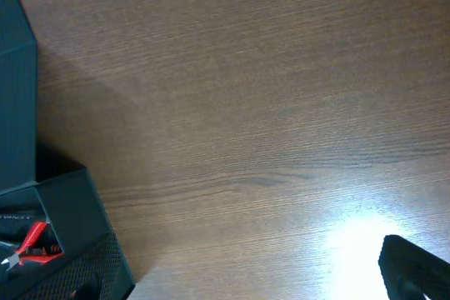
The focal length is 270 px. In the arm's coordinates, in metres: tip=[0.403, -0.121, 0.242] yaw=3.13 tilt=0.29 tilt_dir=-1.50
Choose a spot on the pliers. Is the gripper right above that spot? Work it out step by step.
Pliers: pixel (15, 259)
Spot straight below the gripper: (255, 148)
Error right in the image ≈ -0.312 m
Error up in the image ≈ -0.147 m
Image right, in the arm's axes = (cos(yaw), sin(yaw)) = (cos(3.13), sin(3.13)) = (-1.000, 0.012)
Image up, in the arm's axes = (-sin(yaw), cos(yaw)) = (-0.012, -1.000)
Move = error right × image right + error up × image up = -0.312 × (-1.000, 0.012) + (-0.147) × (-0.012, -1.000) = (0.314, 0.143) m
Goal = tip + move = (0.403, -0.121) + (0.314, 0.143) = (0.717, 0.022) m
Length of the move = √(0.314² + 0.143²) = 0.345 m
Lined up (within 0.02 m)? 0.345 ≥ 0.02, so no
